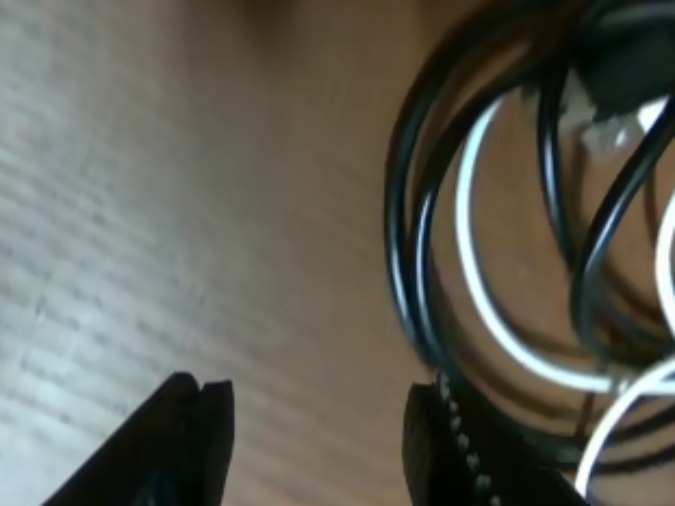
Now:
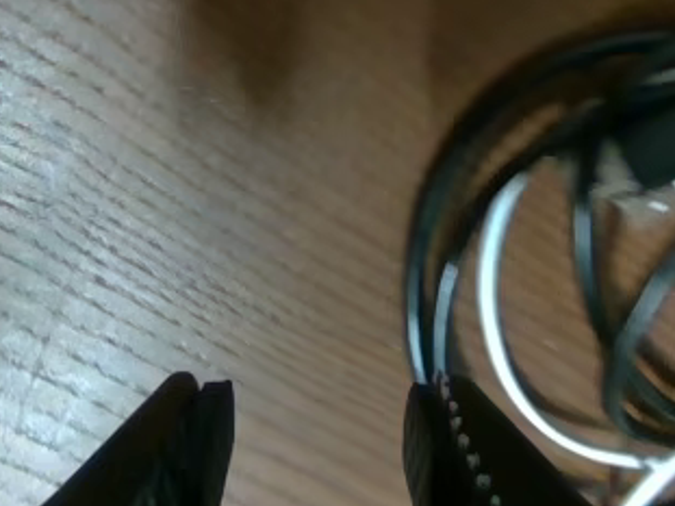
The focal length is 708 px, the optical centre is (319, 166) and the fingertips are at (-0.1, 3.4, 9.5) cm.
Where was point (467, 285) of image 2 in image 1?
[444, 218]
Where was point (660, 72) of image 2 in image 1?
[618, 8]
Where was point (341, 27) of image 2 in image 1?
out of view
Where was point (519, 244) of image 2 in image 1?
[491, 175]
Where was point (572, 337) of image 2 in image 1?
[543, 266]
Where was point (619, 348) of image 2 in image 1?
[587, 276]
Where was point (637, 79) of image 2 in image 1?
[596, 15]
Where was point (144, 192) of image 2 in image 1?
[139, 132]
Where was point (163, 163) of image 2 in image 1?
[158, 105]
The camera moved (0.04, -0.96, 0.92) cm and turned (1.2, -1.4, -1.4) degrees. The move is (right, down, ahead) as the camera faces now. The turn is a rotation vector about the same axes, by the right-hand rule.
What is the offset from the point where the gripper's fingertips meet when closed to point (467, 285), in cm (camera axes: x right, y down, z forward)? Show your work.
In image 1: (444, 218)
Lens distortion: small
With the camera's turn undone = (444, 218) rotated by (-1.2, 1.4, 1.4) degrees = (461, 236)
Disparity in y = 236 - 285 = -49 px
Pixels from centre = 236 - 166 = 70 px
Depth = (focal length * move down - pixels from centre * move ahead) / disparity = (708 * (-0.96) - 70 * 0.92) / (-49) = (-679.68 - 64.4) / (-49) = -744.08 / (-49) = 15.2 cm
Right of the camera = (x - centre x) * depth / focal length = (467 - 319) * 15.2 / 708 = 3.2 cm
Down from the camera = (y - centre y) * depth / focal length = (285 - 166) * 15.2 / 708 = 2.6 cm
Offset = (right, down, depth) - fingertips = (3.2, 2.6, 15.2) - (-0.1, 3.4, 9.5) = (3.3, -0.8, 5.7) cm
If I closed now, would that point be between the fingertips? no
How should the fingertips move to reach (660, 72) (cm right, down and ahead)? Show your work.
In image 1: (618, 8)
Lens distortion: small
With the camera's turn undone = (618, 8) rotated by (-1.2, 1.4, 1.4) degrees = (641, 29)
Disparity in y = 29 - 72 = -43 px
Pixels from centre = 29 - 166 = -137 px
Depth = (focal length * move down - pixels from centre * move ahead) / disparity = (708 * (-0.96) - (-137) * 0.92) / (-43) = (-679.68 - (-126.04)) / (-43) = -553.64 / (-43) = 12.9 cm
Right of the camera = (x - centre x) * depth / focal length = (660 - 319) * 12.9 / 708 = 6.2 cm
Down from the camera = (y - centre y) * depth / focal length = (72 - 166) * 12.9 / 708 = -1.7 cm
Offset = (right, down, depth) - fingertips = (6.2, -1.7, 12.9) - (-0.1, 3.4, 9.5) = (6.3, -5.1, 3.4) cm
If I closed now, would that point be between the fingertips? no
